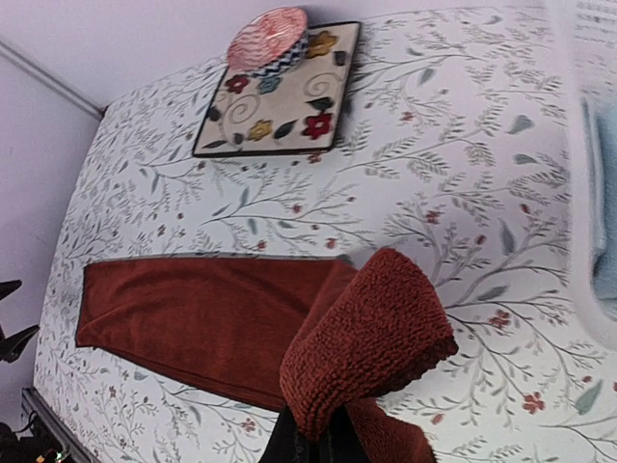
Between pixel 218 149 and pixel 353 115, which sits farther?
pixel 218 149

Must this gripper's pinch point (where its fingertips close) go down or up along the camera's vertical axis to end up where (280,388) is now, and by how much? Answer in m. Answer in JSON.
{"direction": "down", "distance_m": 0.092}

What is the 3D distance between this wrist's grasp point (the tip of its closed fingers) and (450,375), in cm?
18.4

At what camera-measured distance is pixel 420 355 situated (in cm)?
7.8

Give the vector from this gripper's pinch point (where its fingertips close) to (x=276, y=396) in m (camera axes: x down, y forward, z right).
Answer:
(0.102, 0.183, -0.033)

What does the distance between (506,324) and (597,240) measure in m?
0.099

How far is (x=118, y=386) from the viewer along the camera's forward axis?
371mm

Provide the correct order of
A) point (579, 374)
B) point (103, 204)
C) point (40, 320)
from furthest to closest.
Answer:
point (40, 320), point (103, 204), point (579, 374)

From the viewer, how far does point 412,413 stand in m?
0.229

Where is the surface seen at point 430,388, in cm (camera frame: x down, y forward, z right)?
(12.7, 23.0, 9.6)

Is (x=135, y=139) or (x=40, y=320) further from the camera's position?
(x=40, y=320)

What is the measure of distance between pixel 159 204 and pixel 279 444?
0.442 m

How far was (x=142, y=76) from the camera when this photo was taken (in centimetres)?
58.2

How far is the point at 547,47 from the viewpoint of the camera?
26.6 centimetres

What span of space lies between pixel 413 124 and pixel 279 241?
0.595 feet

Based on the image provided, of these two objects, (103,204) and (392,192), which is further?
(103,204)

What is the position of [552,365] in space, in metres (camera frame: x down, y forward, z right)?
(0.106, 0.193, 0.190)

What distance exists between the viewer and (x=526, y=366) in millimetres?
202

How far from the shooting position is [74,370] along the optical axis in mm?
429

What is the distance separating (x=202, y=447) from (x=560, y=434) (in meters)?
0.345

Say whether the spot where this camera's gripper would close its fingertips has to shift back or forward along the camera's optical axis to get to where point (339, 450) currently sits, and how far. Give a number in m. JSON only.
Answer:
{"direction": "back", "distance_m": 0.034}

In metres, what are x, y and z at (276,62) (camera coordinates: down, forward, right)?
(-0.191, 0.342, -0.039)

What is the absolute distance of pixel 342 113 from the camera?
0.351m

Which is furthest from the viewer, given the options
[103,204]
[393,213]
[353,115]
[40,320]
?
[40,320]

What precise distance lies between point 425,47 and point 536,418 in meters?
0.395

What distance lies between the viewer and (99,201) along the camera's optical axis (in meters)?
0.533

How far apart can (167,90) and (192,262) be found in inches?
14.96
